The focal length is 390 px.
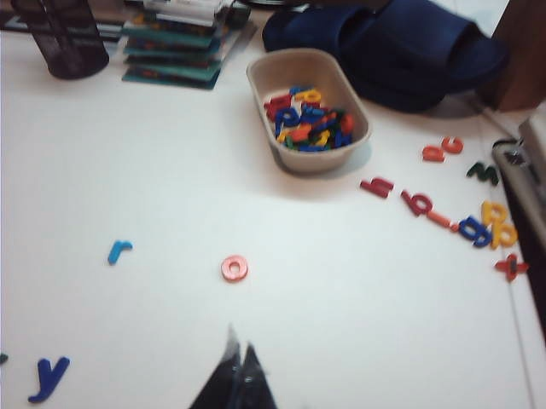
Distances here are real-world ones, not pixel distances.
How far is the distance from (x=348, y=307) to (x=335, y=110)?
245 millimetres

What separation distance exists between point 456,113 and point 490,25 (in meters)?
0.253

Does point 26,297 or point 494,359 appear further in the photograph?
point 26,297

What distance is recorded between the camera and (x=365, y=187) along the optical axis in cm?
42.5

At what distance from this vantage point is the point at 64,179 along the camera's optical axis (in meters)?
0.433

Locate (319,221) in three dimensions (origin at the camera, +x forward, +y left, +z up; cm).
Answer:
(40.0, -4.3, -1.9)

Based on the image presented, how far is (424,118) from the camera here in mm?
501

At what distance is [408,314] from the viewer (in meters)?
0.339

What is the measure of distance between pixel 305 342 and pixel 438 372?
106 millimetres

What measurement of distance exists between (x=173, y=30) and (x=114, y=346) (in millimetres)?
422

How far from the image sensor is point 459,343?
324mm

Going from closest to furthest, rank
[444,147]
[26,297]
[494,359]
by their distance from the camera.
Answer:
1. [494,359]
2. [26,297]
3. [444,147]

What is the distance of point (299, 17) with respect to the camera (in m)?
0.552

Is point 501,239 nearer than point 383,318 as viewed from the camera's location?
No

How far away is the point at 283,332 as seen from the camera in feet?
1.076

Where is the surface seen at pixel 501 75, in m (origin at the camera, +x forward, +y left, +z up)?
(0.482, -0.276, 0.159)

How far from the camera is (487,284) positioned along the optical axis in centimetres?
35.8
